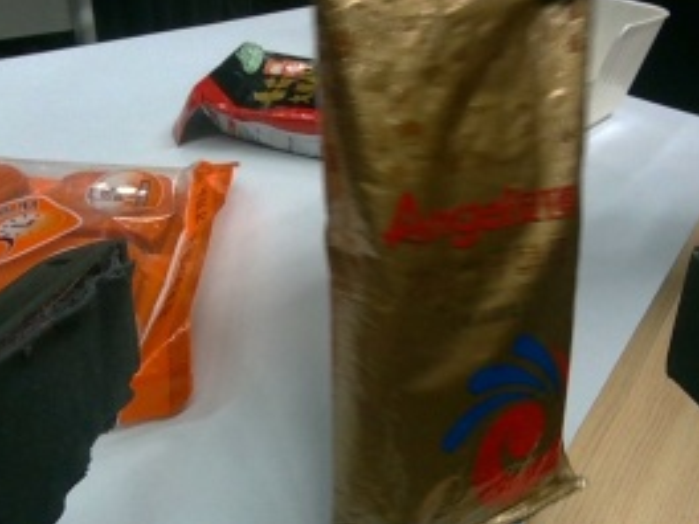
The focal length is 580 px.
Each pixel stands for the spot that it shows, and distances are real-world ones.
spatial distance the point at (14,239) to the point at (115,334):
189 mm
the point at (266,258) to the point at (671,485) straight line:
200 mm
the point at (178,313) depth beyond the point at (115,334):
138 mm
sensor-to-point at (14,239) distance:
239 mm
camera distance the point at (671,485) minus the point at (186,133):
-165 mm
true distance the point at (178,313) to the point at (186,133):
204 mm
